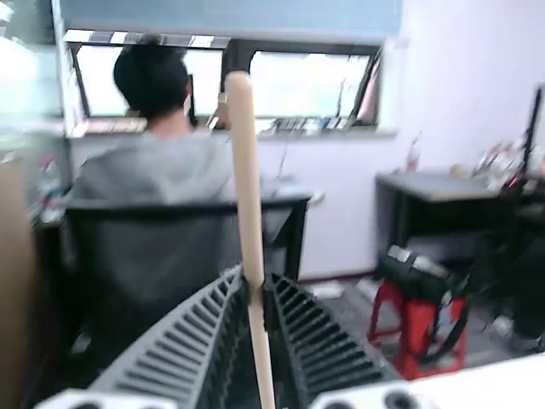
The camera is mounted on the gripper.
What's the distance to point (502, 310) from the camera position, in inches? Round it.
I'd estimate 85 inches.

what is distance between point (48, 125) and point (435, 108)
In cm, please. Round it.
Best guess: 210 centimetres.

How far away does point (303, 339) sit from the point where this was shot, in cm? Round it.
10 centimetres from the camera.

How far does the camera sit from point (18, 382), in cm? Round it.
Roughly 112 centimetres from the viewpoint.

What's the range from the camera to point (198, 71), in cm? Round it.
About 196 centimetres from the camera.

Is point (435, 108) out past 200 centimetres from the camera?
yes

